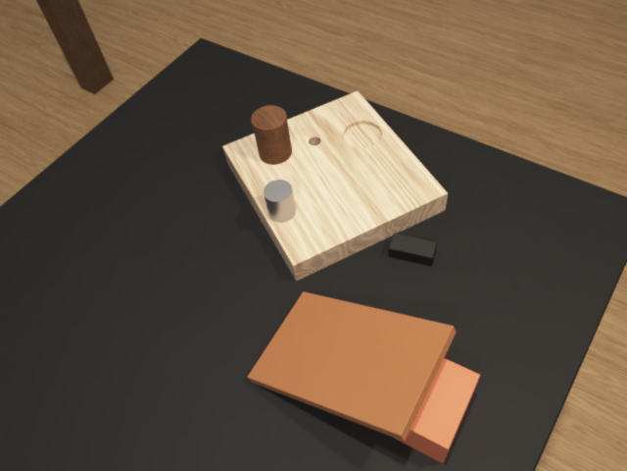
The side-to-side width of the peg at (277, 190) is 0.033 m.
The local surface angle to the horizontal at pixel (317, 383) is 22°.
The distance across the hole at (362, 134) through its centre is 0.050 m.
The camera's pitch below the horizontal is 54°.
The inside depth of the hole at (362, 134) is 0.006 m.
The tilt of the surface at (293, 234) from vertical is 90°.
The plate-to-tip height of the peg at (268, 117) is 0.060 m.
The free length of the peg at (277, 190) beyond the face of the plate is 0.038 m.
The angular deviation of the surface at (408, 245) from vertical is 89°.
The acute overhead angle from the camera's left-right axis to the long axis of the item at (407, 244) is 18°.
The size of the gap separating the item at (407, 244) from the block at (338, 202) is 0.008 m.
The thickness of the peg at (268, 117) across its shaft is 0.043 m.
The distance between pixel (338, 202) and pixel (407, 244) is 0.095 m.
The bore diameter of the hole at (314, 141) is 0.016 m.
